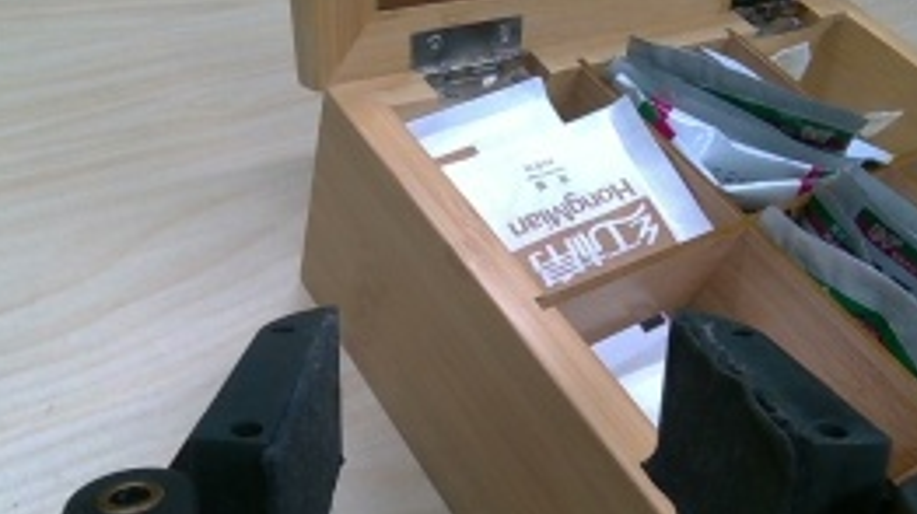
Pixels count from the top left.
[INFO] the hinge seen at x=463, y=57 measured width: 2.1 cm
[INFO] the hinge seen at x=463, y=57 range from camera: 21.0 cm
